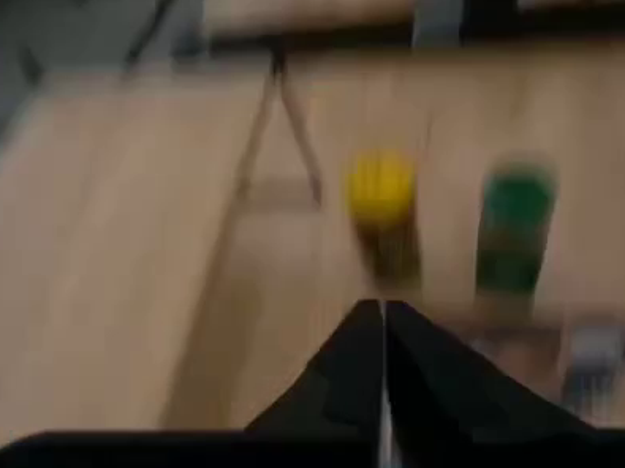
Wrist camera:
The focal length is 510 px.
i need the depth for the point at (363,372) The point at (363,372) sits about 7.2cm away.
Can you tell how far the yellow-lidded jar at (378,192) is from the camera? 33.0cm.
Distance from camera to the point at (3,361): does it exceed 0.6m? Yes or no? no
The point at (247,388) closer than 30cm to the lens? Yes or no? no
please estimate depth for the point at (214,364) 40.8cm, roughly.
